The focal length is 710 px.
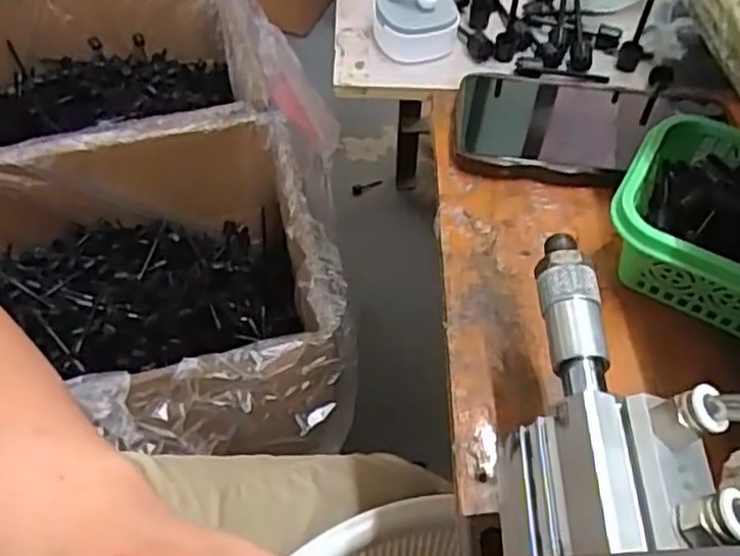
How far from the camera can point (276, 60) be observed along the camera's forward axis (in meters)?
1.09

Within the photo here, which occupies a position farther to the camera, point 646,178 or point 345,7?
point 345,7

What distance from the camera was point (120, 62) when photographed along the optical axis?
1013 mm

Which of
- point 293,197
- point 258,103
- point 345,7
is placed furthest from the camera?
point 258,103

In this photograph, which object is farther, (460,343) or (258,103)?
(258,103)

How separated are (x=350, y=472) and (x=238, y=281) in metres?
0.38

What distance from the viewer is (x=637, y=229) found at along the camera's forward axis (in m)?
0.32

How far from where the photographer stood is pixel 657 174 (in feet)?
1.17

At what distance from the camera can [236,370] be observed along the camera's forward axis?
24.76 inches

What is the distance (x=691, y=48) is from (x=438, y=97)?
165 mm

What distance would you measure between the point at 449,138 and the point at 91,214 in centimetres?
57.2

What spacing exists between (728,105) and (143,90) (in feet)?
2.52

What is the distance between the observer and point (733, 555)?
18.7 cm

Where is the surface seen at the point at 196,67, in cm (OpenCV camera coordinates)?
(-26.1, -31.7, 107.0)

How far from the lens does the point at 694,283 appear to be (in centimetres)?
33.3

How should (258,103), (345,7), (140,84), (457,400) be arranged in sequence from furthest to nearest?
(140,84) > (258,103) > (345,7) > (457,400)

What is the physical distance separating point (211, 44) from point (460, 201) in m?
0.77

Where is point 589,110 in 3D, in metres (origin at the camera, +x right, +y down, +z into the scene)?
(0.156, -0.119, 0.500)

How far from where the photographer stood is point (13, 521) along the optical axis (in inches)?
7.97

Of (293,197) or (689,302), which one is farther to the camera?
(293,197)

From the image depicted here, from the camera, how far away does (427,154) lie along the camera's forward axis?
1359 millimetres

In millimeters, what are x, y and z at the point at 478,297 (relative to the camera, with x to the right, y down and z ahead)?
(55, 10, 364)
